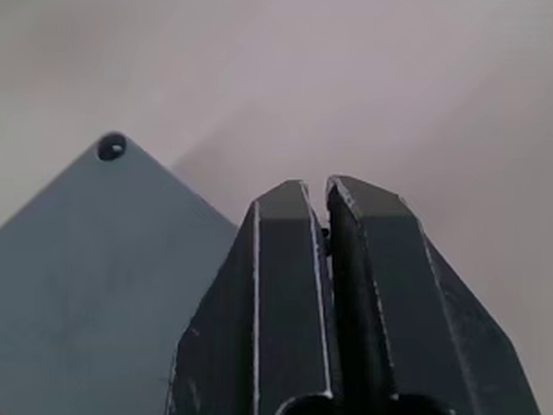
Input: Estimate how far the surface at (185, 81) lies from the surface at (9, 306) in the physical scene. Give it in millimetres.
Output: 115 millimeters
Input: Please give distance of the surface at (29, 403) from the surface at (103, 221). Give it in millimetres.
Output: 39 millimeters
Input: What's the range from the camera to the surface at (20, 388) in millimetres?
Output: 140 millimeters
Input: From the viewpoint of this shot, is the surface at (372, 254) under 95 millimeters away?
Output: Yes
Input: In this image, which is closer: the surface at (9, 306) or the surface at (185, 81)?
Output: The surface at (9, 306)
